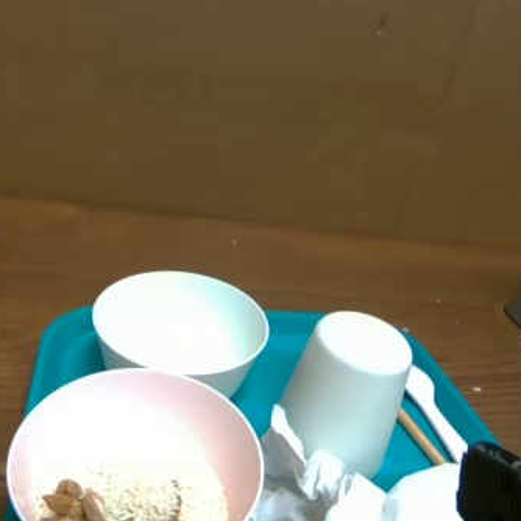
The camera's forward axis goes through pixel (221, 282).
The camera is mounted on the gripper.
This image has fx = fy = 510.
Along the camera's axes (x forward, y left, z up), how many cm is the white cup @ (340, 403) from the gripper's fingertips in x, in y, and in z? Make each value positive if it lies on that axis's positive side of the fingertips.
[18.4, -6.7, -3.3]

